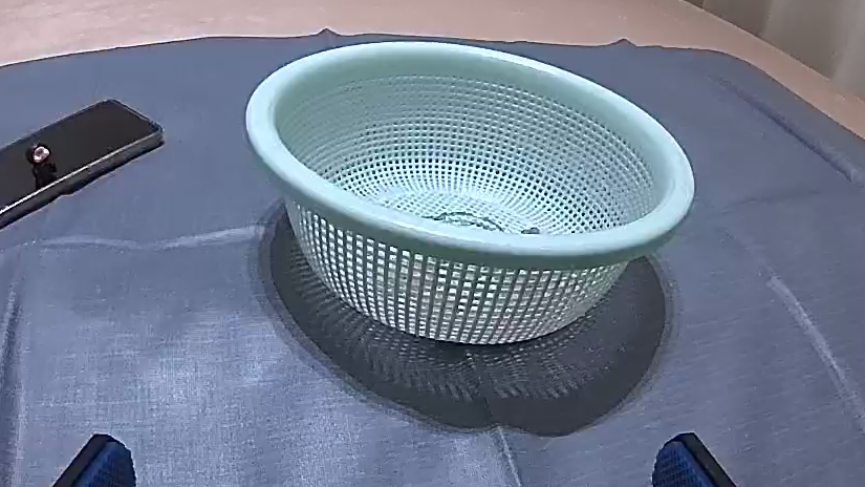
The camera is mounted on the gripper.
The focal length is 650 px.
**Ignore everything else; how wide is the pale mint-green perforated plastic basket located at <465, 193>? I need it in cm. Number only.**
16.0

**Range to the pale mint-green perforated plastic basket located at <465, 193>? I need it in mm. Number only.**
377

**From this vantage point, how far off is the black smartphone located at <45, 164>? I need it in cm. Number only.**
36.0

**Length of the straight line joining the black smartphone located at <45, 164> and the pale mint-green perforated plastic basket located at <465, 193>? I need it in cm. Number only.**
26.0

